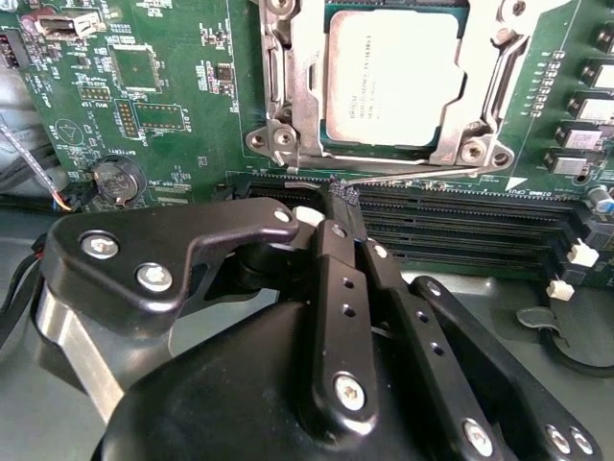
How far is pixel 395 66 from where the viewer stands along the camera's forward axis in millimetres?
120

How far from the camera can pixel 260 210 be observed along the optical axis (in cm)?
11.0

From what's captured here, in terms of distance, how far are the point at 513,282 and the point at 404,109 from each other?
0.357 ft

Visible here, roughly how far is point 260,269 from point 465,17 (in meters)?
0.096

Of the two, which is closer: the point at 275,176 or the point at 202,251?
the point at 202,251

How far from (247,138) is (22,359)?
125 millimetres

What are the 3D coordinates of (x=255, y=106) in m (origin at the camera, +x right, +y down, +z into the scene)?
(-0.019, -0.046, 0.144)

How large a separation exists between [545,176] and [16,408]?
0.213 m

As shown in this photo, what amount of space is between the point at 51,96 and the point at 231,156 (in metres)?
0.077

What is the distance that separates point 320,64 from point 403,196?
0.206 ft

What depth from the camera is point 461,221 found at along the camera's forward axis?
0.161m

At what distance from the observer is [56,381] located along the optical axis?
14.1 cm

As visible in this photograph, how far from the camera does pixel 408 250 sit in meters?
0.176

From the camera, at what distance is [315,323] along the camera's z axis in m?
0.078

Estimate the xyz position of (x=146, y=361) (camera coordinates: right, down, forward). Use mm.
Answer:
(-29, 24, 68)

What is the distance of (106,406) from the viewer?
0.064 m

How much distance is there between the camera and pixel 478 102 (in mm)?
125

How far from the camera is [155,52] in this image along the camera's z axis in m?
0.137

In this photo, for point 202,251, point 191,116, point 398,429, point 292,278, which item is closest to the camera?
point 398,429

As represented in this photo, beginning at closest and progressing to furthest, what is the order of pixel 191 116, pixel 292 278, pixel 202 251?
pixel 202 251, pixel 292 278, pixel 191 116

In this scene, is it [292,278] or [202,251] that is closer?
[202,251]

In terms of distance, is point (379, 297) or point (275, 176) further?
point (275, 176)

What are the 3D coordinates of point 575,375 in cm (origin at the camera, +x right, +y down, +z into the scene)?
(10.7, 5.8, 14.9)
